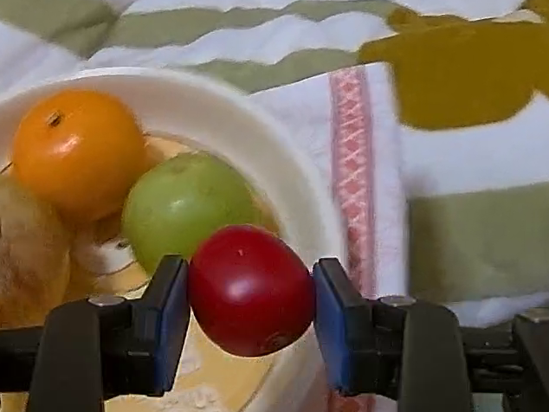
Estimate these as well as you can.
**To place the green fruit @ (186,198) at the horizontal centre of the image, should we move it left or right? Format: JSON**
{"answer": "right"}

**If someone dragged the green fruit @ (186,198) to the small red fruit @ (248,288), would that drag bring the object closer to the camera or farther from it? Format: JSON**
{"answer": "closer"}

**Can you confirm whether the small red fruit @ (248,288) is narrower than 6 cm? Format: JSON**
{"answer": true}

